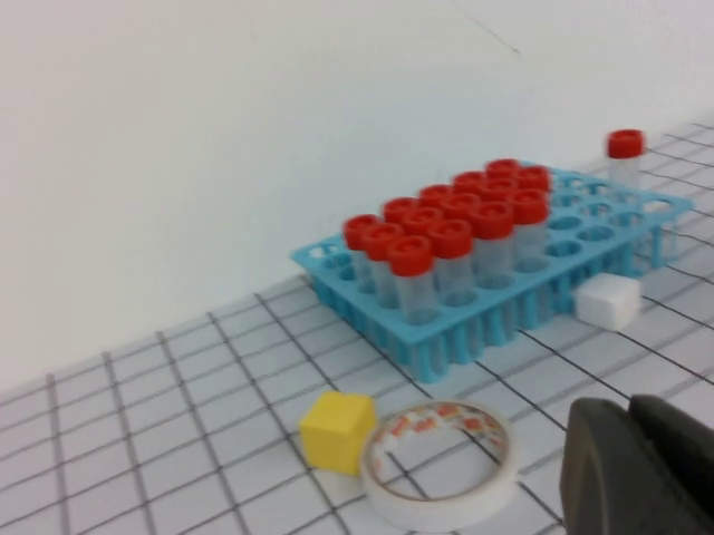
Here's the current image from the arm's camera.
### How far away does the spot at pixel column 558, row 260 sit from the point where this was shot in inches? Tell me briefly.
Maybe 19.4 inches.

### What's the depth of the spot at pixel column 259, row 484 in this frame in inches? Tell me briefly.
Looks like 16.2 inches.

### What's the z-distance of the spot at pixel column 279, row 412 from the camera in inches? Tell me briefly.
Approximately 18.5 inches.

### In this picture, how far from the camera is the spot at pixel column 336, row 211 in inches? Tell me briefly.
25.6 inches, roughly.

### For this image, determine the depth of the spot at pixel column 296, row 139. [inches] Tell me briefly.
Roughly 23.8 inches from the viewpoint.

